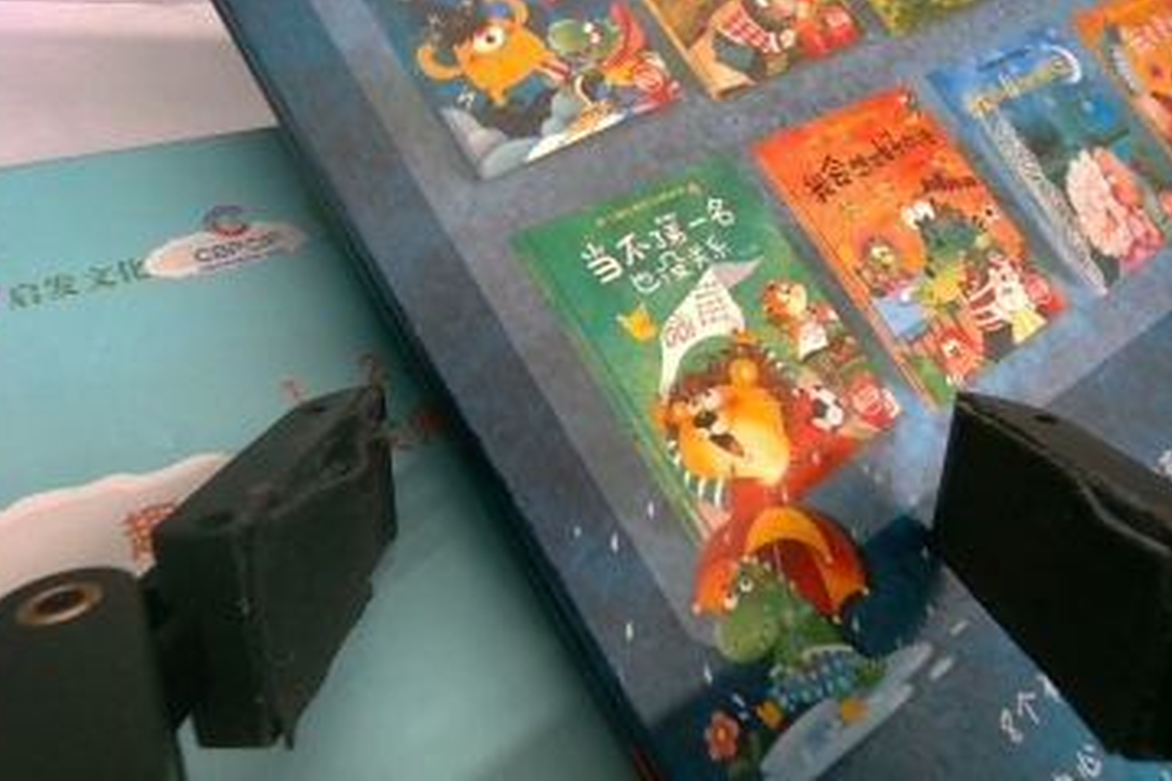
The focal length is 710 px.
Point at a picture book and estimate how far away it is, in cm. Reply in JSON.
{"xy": [1033, 106], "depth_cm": 15.5}
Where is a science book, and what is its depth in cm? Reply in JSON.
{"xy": [745, 37], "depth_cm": 14.1}
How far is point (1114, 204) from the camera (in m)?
0.15
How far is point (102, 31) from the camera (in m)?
0.17
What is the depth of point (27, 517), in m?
0.10
